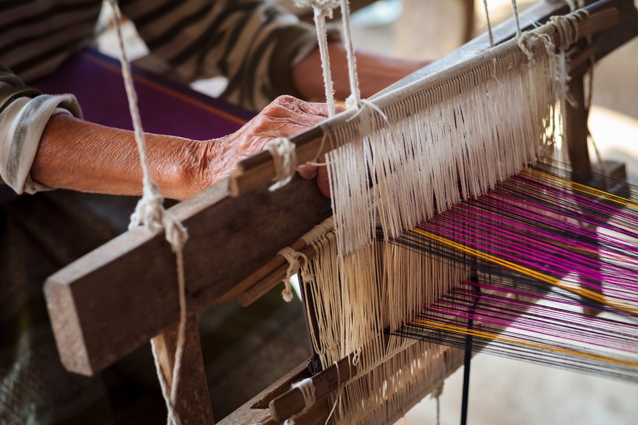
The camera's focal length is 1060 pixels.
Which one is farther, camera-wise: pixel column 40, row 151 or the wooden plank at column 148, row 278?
Pixel column 40, row 151.
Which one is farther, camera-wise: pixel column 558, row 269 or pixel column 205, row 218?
Pixel column 558, row 269.
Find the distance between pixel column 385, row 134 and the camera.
4.1 feet.
